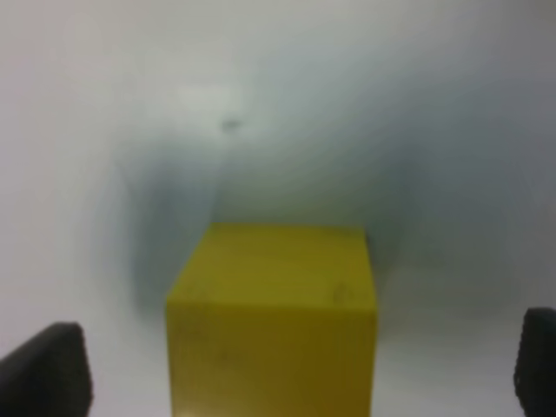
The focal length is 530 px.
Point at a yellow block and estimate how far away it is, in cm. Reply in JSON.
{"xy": [271, 308], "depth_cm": 10.1}
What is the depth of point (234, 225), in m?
0.144
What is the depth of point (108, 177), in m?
0.144
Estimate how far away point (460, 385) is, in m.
0.156
